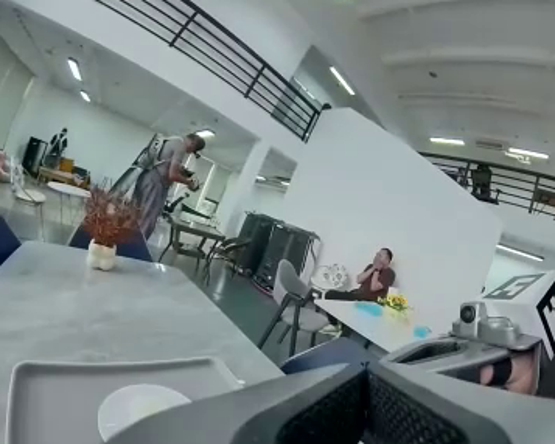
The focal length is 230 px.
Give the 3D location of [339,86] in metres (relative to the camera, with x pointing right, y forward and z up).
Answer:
(1.388, 5.555, 3.553)

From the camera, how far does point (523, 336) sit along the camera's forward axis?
0.10 meters

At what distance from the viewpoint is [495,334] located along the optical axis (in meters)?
0.12

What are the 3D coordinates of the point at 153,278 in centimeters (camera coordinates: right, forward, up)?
(-45.9, 85.6, -19.3)

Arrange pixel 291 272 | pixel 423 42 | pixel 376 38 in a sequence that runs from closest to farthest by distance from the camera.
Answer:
pixel 291 272
pixel 423 42
pixel 376 38

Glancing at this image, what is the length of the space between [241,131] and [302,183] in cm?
146.4

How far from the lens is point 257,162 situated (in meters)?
4.38

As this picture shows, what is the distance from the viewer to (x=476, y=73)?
3344 mm

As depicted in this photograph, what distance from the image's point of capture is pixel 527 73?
7.926 ft

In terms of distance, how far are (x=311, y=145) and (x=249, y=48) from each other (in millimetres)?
2115

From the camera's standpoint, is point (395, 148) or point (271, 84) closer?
point (395, 148)

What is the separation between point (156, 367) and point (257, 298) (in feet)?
9.05

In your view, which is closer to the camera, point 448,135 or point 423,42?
point 423,42

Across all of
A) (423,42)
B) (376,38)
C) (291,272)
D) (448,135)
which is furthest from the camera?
(448,135)

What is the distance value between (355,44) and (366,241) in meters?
4.72

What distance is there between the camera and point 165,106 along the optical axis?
4.51 metres

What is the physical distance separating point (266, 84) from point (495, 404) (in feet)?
16.34

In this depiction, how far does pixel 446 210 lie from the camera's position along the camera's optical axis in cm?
244.7

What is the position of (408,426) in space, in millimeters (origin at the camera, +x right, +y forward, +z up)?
(40, 56, -73)

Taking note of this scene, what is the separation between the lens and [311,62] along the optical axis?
508.6 centimetres

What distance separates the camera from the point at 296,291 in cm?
178.6

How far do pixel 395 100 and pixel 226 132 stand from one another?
4700 mm

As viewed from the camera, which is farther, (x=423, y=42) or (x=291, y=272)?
(x=423, y=42)
